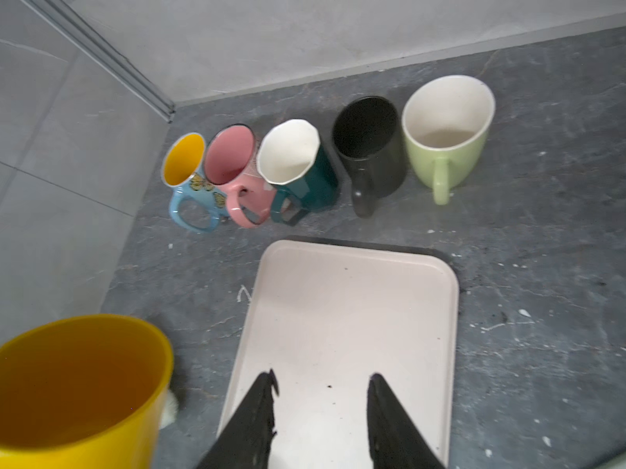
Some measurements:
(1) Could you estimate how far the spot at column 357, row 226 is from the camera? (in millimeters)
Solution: 373
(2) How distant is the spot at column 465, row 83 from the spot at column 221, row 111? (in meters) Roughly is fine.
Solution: 0.49
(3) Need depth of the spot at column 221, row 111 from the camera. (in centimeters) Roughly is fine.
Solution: 59
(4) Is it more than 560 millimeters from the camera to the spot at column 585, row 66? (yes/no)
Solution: no
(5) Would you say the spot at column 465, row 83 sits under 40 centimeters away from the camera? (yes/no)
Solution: yes
